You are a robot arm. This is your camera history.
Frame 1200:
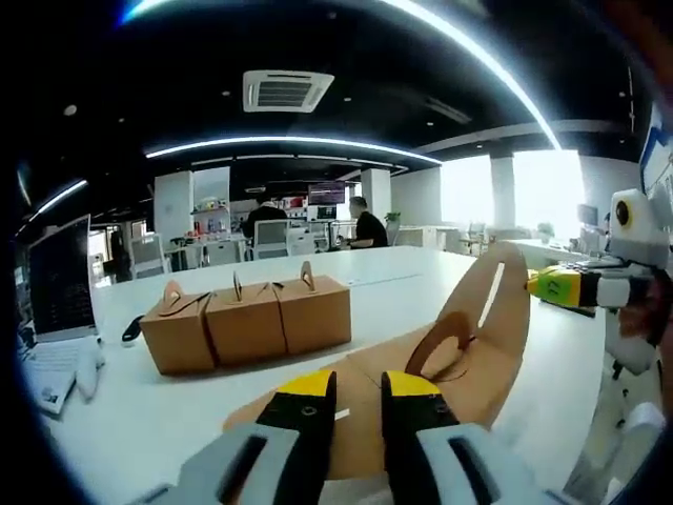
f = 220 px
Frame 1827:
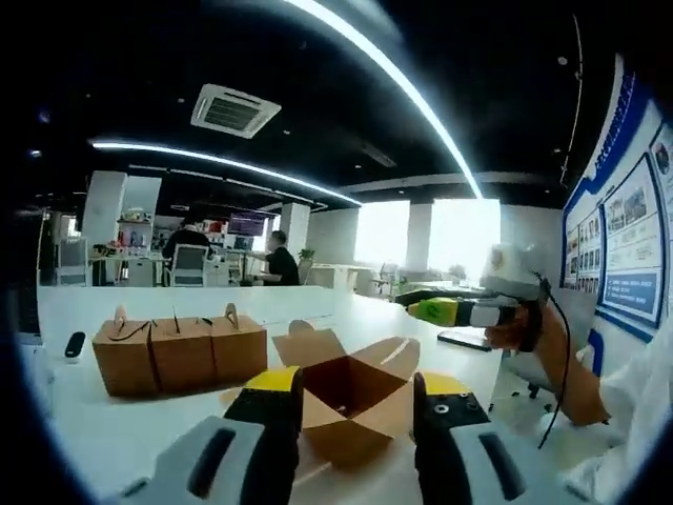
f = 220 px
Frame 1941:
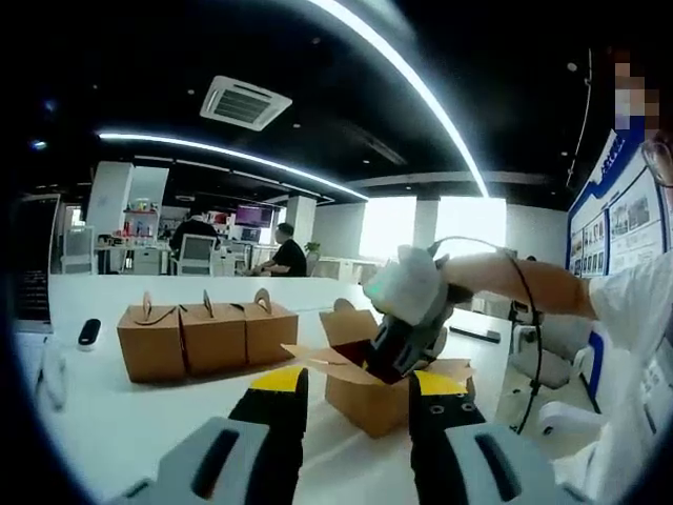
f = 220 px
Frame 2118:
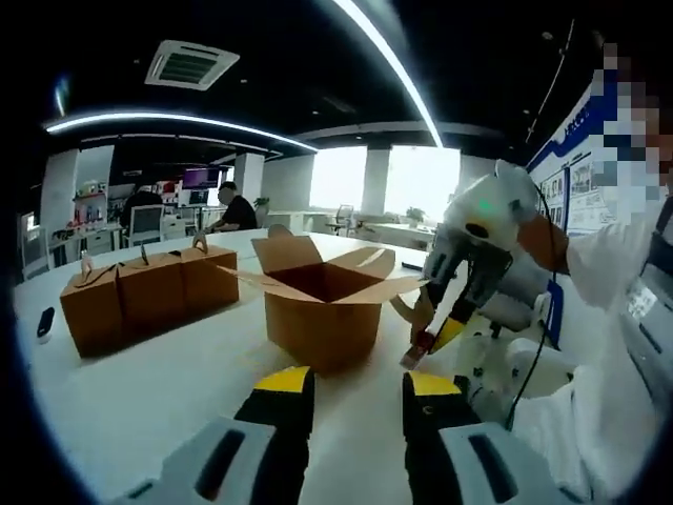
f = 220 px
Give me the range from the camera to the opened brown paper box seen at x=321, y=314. 0.19 m
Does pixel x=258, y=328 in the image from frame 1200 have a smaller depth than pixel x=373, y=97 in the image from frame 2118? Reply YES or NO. YES
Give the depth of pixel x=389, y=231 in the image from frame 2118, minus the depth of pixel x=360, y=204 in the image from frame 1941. -2.99 m
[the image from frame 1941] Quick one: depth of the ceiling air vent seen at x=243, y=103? 1.67 m
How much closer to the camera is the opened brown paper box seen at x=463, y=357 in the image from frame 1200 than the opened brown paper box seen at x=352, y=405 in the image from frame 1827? 0.13 m
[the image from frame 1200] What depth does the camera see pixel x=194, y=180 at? 3.04 m
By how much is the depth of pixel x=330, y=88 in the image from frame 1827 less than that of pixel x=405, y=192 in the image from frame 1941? 3.06 m
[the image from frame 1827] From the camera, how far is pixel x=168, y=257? 1.91 m
